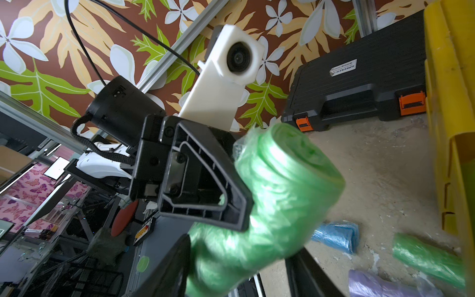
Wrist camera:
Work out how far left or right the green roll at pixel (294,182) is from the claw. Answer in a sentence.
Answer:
For the fingers to line up with the green roll at pixel (294,182), the hand should shift 2.0 cm right.
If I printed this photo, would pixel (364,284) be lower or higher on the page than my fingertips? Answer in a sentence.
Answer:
Pixel (364,284) is lower in the photo.
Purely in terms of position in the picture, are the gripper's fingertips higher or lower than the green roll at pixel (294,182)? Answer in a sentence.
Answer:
The gripper's fingertips are lower in the picture.
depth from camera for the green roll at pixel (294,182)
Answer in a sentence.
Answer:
The green roll at pixel (294,182) has a depth from the camera of 6.0 cm.
